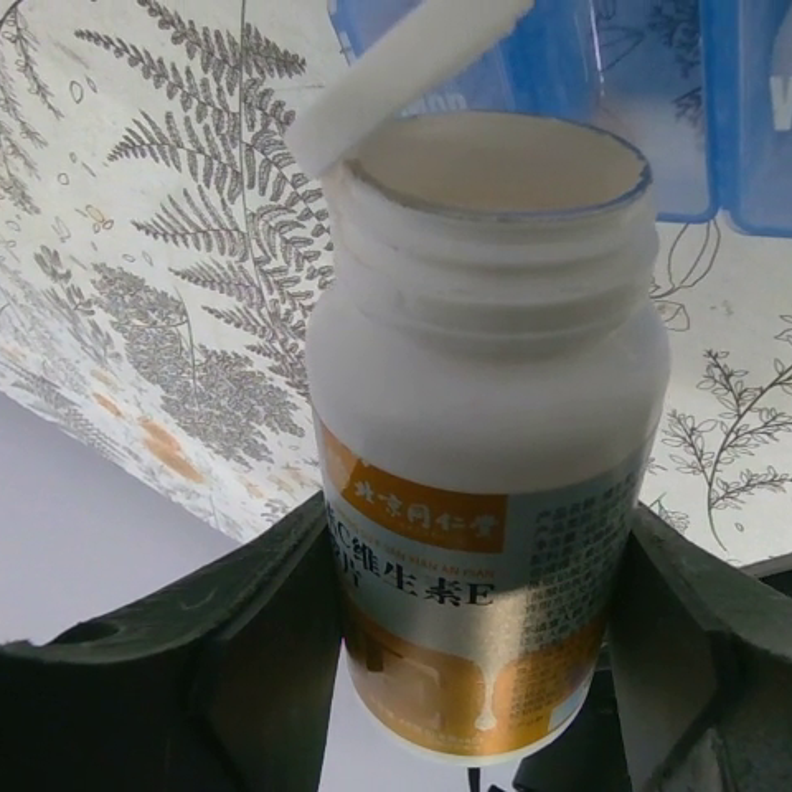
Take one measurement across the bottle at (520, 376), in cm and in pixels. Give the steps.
Physical size ~ 4.5 cm
Endpoints: (311, 396), (669, 362)
Size in pixels = sqrt((669 - 311)**2 + (396 - 362)**2) = 360 px
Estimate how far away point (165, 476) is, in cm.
50.6
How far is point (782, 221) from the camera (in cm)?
9.7
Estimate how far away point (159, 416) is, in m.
0.40
